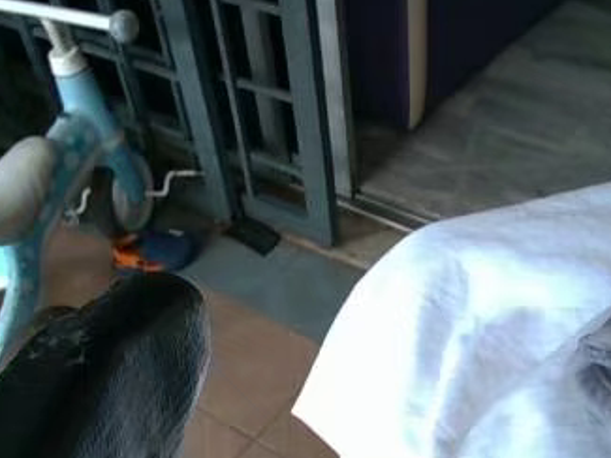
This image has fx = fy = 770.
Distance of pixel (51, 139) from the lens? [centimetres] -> Depth: 114.6 cm.
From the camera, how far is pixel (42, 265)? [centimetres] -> 111.9 cm.
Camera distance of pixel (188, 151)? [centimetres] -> That's 130.7 cm.
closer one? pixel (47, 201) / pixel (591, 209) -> Looks like pixel (591, 209).
